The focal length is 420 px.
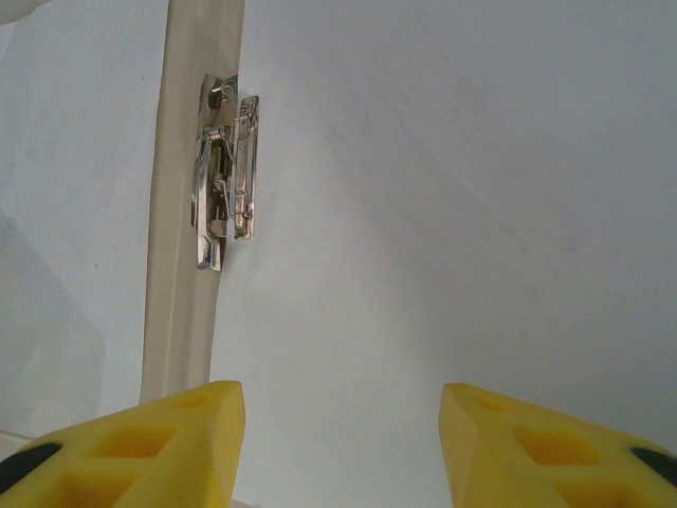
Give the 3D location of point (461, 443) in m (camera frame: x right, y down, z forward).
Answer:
(0.024, 0.037, 0.080)

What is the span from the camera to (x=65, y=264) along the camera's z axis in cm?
25.8

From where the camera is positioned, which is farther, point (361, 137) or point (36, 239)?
point (36, 239)

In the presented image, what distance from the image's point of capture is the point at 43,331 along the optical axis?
258mm

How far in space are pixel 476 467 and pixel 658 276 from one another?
3.87 inches

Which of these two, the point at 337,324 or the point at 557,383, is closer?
the point at 557,383

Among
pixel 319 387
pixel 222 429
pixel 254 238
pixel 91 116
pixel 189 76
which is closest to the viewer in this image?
pixel 222 429

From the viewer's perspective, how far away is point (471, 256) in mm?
153

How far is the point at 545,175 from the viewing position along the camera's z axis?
0.146 m

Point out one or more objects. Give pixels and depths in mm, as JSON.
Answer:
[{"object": "clip", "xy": [225, 169], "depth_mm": 207}]

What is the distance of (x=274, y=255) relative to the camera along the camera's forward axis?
0.190 metres

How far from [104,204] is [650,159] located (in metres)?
0.267

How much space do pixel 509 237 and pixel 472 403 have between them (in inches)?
3.33

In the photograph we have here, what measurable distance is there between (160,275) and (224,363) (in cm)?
6.3

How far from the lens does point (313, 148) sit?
7.45 inches

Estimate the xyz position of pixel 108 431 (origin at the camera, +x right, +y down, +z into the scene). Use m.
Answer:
(-0.038, 0.030, 0.069)

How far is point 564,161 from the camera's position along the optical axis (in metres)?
0.144

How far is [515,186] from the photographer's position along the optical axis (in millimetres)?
150
